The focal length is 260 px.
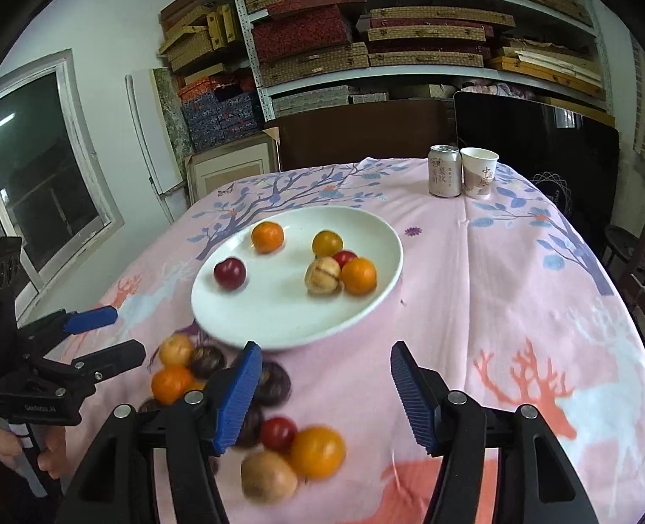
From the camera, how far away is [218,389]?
0.078 meters

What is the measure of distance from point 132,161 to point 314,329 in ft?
4.940

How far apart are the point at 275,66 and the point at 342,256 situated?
1236mm

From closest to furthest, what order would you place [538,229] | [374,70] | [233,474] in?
[233,474], [538,229], [374,70]

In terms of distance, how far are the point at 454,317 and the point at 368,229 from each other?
16.3 centimetres

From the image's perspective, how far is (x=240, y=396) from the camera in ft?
0.272

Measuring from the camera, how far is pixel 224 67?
1.229 meters

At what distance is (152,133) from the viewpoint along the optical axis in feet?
3.861

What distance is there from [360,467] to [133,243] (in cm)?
151.6

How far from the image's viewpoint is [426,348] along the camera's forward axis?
210 millimetres

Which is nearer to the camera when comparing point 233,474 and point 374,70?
point 233,474

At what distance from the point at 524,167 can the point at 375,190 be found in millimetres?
924

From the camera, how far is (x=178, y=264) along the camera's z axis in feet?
1.392

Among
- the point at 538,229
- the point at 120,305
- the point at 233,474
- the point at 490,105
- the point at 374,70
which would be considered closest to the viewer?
the point at 233,474

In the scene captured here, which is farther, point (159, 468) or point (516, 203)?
point (516, 203)

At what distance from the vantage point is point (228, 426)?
6.7cm

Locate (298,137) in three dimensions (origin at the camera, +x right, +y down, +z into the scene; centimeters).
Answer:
(-12.3, -62.9, 121.8)

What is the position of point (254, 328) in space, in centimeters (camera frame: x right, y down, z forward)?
(-7.2, 6.9, 26.3)

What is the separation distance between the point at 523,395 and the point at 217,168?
157.2cm

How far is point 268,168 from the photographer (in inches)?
50.46

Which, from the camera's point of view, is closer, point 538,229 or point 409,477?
point 409,477

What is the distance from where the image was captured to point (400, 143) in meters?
1.093

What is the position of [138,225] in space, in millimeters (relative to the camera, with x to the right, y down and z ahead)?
(-1035, -227, 1203)
